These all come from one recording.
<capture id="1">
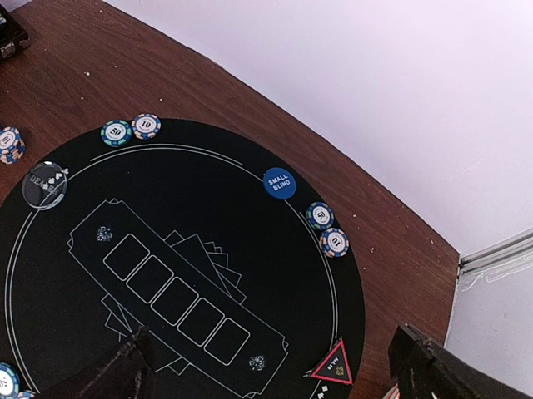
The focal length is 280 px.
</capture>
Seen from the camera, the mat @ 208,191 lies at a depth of 345 millimeters.
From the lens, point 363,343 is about 327 millimeters away.
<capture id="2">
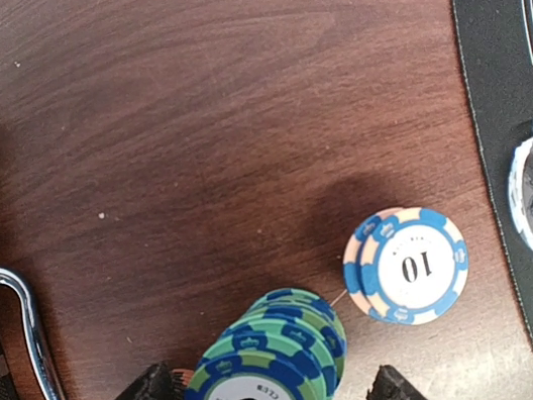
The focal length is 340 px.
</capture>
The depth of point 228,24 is 141 millimeters.
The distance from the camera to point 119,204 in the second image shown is 138 millimeters.
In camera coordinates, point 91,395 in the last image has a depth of 132 millimeters.
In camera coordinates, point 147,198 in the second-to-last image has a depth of 312 millimeters.
